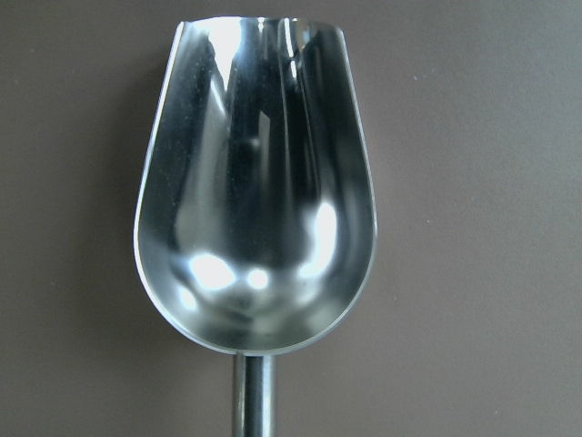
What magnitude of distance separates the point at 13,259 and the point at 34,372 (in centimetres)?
6.1

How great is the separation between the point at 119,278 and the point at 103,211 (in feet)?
0.114

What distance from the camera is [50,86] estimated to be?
0.669ft

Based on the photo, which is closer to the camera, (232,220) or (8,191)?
(232,220)

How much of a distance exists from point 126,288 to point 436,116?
0.177m

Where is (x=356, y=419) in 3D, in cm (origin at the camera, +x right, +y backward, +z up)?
(3.4, -22.3, -10.7)

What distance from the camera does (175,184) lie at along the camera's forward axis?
0.593ft

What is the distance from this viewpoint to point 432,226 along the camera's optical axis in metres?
0.210

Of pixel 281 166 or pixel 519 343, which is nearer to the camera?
pixel 281 166

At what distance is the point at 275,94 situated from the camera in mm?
180

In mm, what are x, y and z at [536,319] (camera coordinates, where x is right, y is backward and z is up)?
(125, -215, -52)

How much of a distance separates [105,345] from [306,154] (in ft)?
0.475

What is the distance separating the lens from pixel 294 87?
180 mm

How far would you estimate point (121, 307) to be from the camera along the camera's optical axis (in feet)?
0.712

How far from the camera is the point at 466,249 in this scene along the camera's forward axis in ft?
0.692

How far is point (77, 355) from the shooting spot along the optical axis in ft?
0.723

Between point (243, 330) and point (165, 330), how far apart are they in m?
0.063

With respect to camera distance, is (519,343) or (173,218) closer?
(173,218)

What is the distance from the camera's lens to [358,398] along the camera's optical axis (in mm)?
221

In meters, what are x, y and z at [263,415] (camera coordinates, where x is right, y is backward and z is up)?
(-0.014, -0.198, -0.093)

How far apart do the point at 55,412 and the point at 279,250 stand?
0.157m
